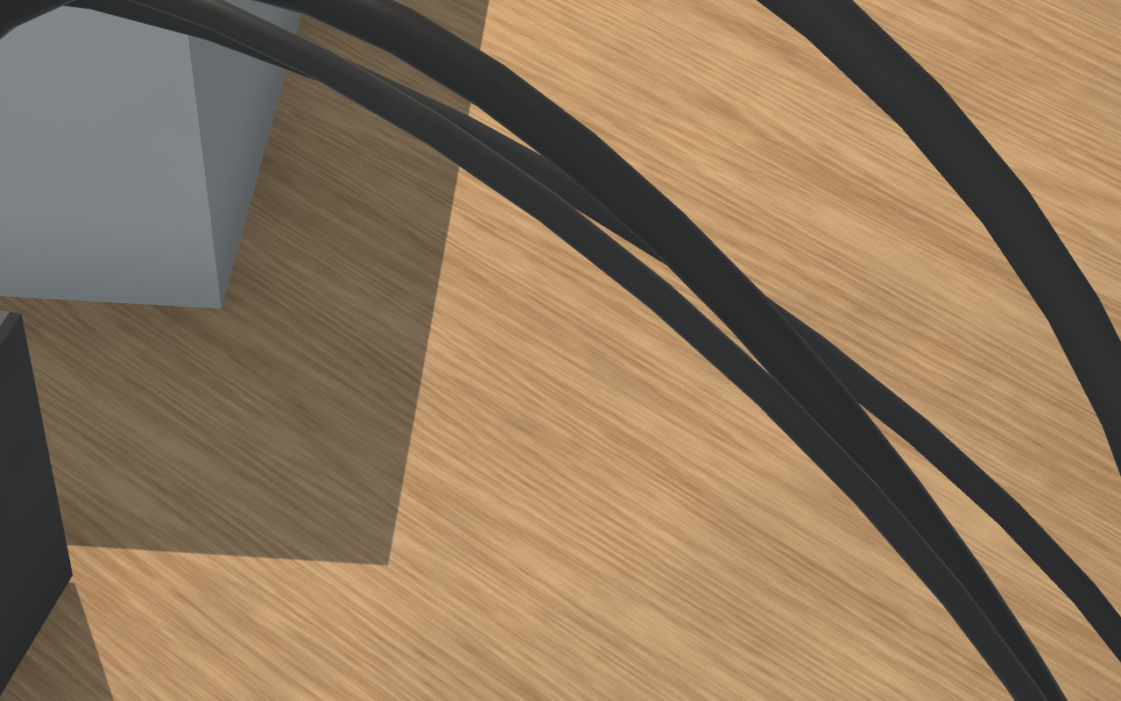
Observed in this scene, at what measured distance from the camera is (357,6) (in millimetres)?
457

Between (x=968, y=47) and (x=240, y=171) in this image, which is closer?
(x=240, y=171)

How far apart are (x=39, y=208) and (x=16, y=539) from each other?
0.143 m

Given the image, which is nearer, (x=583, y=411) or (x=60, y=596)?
(x=60, y=596)

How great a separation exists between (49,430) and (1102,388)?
1.207 feet

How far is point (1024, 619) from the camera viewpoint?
0.694 metres

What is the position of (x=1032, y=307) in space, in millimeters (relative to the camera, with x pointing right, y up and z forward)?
(151, 14, 791)

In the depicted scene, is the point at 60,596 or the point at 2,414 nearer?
the point at 2,414

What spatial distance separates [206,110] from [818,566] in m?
0.229

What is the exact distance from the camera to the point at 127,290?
2.582 ft

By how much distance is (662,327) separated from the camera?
2.570 feet

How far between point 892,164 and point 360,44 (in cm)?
19.8

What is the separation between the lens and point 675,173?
840 mm

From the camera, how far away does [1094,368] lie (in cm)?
48.9

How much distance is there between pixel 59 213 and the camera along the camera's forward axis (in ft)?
2.518

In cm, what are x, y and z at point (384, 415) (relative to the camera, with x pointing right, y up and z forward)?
(-5.4, -2.0, 75.4)

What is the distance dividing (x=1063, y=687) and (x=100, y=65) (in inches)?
12.95

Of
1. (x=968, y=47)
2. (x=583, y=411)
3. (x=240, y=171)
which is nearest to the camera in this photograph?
(x=583, y=411)

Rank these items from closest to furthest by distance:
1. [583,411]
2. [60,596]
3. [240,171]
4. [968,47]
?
[60,596]
[583,411]
[240,171]
[968,47]

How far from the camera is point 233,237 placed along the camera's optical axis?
2.632 feet

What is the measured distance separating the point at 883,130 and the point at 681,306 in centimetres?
45.2

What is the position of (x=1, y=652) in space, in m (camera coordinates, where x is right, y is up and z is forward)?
(-0.151, -0.081, 0.665)

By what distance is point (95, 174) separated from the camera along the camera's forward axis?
756 mm
